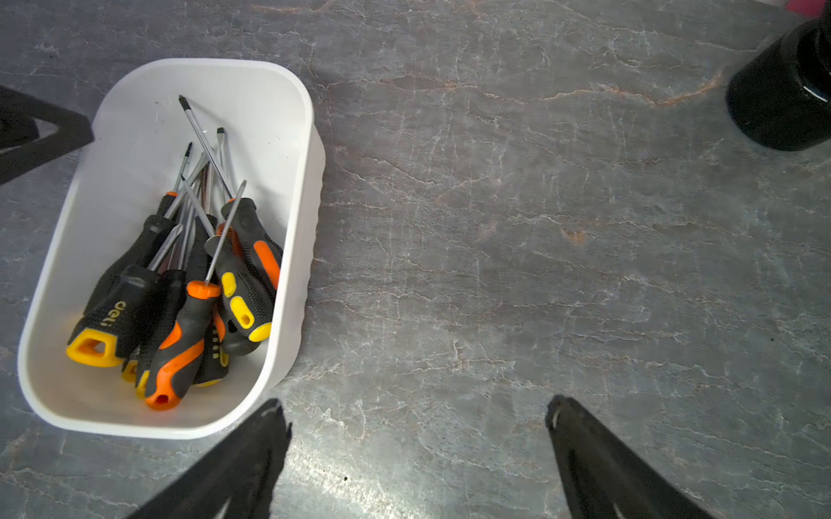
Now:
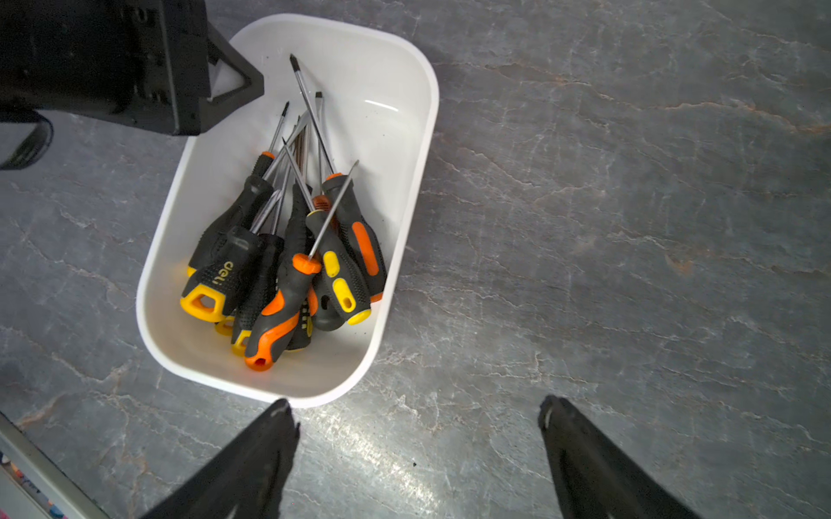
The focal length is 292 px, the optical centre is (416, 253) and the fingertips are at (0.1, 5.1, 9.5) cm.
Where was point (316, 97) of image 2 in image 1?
[218, 133]
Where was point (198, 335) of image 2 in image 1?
[100, 386]
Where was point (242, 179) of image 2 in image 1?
[142, 221]
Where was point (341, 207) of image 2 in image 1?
[240, 229]
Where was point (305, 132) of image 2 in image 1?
[209, 167]
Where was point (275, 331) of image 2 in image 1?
[172, 363]
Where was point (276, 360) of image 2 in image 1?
[184, 396]
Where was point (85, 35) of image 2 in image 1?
out of view
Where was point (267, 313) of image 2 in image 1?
[164, 347]
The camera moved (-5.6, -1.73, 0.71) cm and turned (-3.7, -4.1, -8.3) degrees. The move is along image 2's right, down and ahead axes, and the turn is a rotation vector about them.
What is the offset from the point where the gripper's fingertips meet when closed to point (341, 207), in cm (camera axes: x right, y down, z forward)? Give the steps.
Same point in image 1: (240, 229)
Lens distortion: small
Without the rotation = (240, 229) rotated by (3.7, 4.1, 8.3) degrees = (272, 188)
Shift in x = 272 - 341 = -69 px
Pixels from centre = 272 - 416 = -144 px
Depth = (focal length * move right - pixels from centre * move ahead) / shift = (292 * (-5.6) - (-144) * 0.71) / (-69) = (-1635.2 - (-102.24)) / (-69) = -1532.96 / (-69) = 22.2 cm
Right of the camera ≈ -5.7 cm
Down from the camera ≈ -3.3 cm
Offset = (right, down, depth) - fingertips = (-5.7, -3.3, 22.2) - (0.1, 5.1, 9.5) = (-5.8, -8.4, 12.7) cm
Between the fingers? no
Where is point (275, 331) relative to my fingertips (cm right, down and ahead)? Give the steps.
Same point in image 1: (172, 363)
Lens distortion: small
Without the rotation = (172, 363) rotated by (3.7, 4.1, 8.3) degrees = (199, 305)
Shift in x = 199 - 275 = -76 px
Pixels from centre = 199 - 416 = -217 px
Depth = (focal length * move right - pixels from centre * move ahead) / shift = (292 * (-5.6) - (-217) * 0.71) / (-76) = (-1635.2 - (-154.07)) / (-76) = -1481.13 / (-76) = 19.5 cm
Right of the camera ≈ -9.5 cm
Down from the camera ≈ 4.9 cm
Offset = (right, down, depth) - fingertips = (-9.5, 4.9, 19.5) - (0.1, 5.1, 9.5) = (-9.6, -0.2, 10.0) cm
Between the fingers? no
